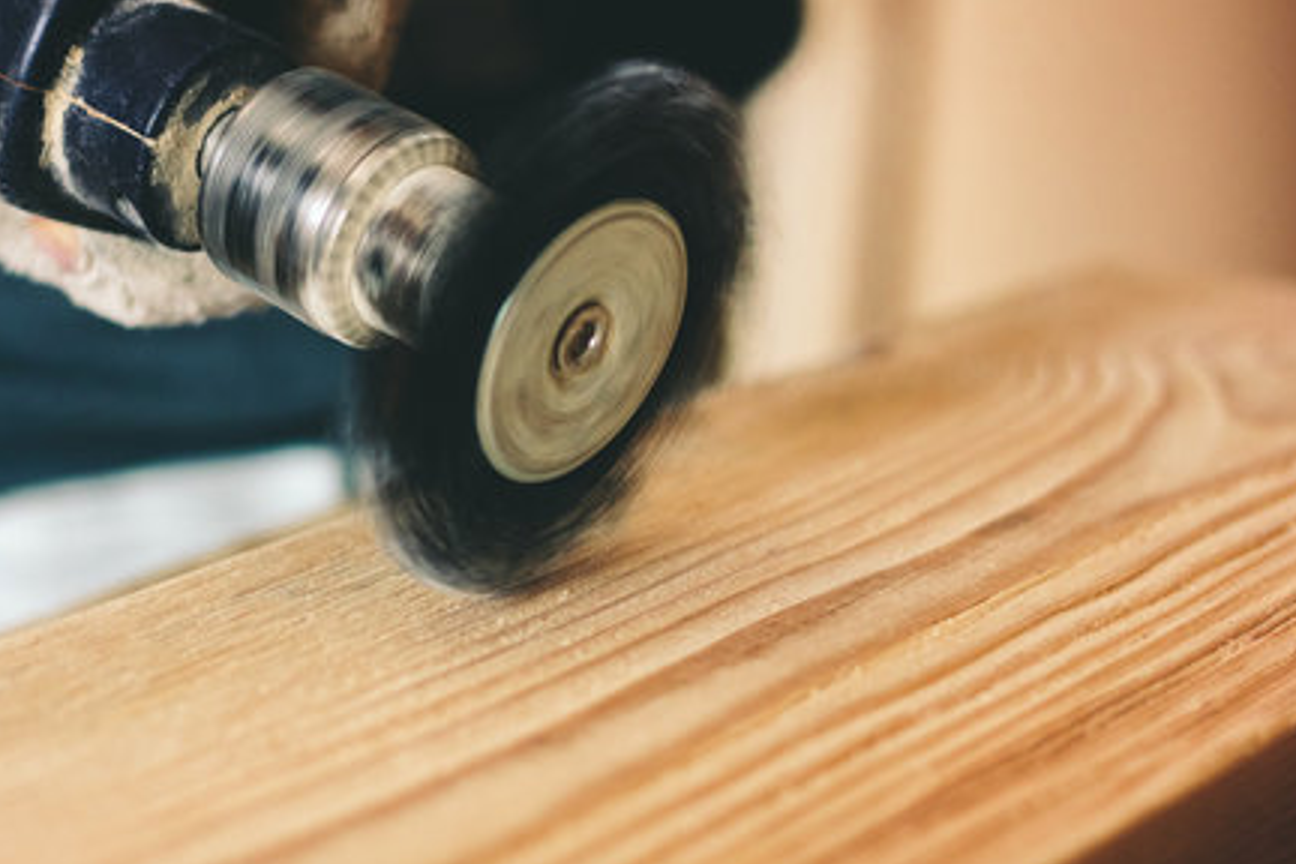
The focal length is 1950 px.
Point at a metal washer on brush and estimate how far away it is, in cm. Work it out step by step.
Position in the image: (580, 340)
Endpoints: (505, 475), (658, 208)
Apparent span = sqrt((658 - 505)**2 + (475 - 208)**2) = 308 px
Real span ~ 5.4 cm
Distance from the camera = focal length * real span / apparent span = 1950 * 5.4 / 308 = 34.2 cm
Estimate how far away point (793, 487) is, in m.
0.435
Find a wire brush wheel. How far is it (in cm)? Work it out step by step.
Position in the image: (559, 331)
Endpoints: (421, 571), (697, 79)
Apparent span = sqrt((697 - 421)**2 + (571 - 79)**2) = 564 px
Real span ~ 10.0 cm
Distance from the camera = focal length * real span / apparent span = 1950 * 10.0 / 564 = 34.6 cm
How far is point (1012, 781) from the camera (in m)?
0.329
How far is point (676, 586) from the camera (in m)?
0.388
